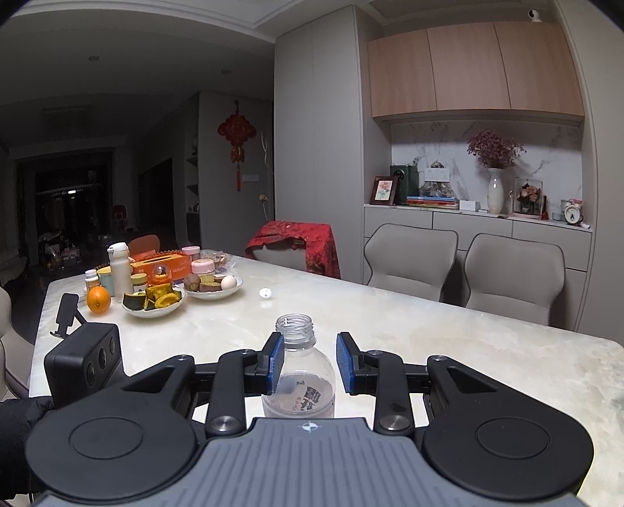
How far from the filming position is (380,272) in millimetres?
1373

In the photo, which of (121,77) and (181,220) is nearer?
(121,77)

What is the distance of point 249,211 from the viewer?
353.7cm

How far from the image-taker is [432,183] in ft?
5.416

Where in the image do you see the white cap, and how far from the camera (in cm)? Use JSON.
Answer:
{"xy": [265, 293], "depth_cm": 80.6}

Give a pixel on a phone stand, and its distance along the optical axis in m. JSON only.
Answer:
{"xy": [66, 314], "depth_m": 0.415}

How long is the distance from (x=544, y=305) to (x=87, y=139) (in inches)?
253.51

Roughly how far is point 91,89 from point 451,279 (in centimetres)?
383.0

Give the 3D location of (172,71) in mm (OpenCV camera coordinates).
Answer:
(-1406, -2014, 2204)

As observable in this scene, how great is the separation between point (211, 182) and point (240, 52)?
153.5 cm

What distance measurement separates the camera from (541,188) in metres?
1.128

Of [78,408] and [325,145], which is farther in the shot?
[325,145]

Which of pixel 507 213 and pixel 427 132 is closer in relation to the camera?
pixel 507 213

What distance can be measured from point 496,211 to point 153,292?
1512mm

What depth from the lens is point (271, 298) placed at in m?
0.767

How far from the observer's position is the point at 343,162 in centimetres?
165.6

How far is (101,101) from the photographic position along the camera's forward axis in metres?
2.481

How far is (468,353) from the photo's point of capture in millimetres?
453

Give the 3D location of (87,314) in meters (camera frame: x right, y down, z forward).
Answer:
(-0.603, 0.121, 0.613)

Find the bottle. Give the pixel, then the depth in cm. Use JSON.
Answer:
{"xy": [298, 374], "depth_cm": 19.3}
